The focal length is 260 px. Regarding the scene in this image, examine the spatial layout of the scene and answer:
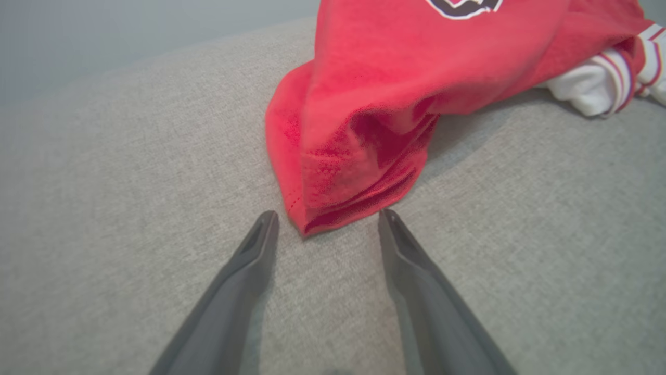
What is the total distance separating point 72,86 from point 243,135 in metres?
0.18

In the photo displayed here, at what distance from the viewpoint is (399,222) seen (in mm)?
93

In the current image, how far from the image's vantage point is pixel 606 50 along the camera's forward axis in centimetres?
13.6

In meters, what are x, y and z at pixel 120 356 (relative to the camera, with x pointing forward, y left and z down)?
(0.077, 0.067, 0.050)

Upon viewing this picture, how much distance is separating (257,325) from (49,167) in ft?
0.47

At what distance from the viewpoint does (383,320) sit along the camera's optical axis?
0.09 metres

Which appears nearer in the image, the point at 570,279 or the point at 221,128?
the point at 570,279

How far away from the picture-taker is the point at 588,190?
12.1 cm

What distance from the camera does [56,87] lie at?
0.19 metres

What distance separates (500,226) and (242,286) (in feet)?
0.34

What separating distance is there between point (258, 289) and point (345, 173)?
0.152 ft

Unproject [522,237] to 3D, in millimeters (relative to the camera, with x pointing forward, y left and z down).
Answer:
(105, -79, 16)

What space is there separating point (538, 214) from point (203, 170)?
0.16 m

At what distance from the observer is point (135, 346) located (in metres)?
0.08

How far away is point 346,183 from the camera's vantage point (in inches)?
3.52

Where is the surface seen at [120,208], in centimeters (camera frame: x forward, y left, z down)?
(11.0, 9.3, 0.4)

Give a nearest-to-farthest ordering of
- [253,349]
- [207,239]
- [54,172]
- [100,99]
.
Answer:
[253,349] → [207,239] → [54,172] → [100,99]

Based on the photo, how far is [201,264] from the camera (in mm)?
95

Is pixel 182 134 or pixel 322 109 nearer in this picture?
pixel 322 109

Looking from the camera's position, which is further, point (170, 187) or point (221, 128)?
point (221, 128)

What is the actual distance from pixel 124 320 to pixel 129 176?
7.0 cm

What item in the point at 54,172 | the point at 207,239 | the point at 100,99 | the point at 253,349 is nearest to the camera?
the point at 253,349

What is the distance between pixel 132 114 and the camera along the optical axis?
15.6 cm
